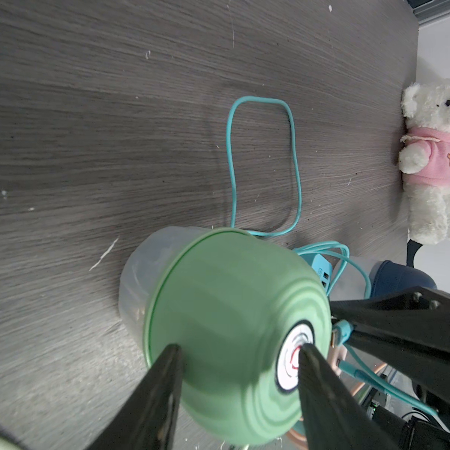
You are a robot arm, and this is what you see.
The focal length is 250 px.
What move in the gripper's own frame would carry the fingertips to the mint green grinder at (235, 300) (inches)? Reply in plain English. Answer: The hand-frame displacement from the fingertips to the mint green grinder at (235, 300) is 0.0 inches to the left, 1.0 inches up and 0.1 inches forward.
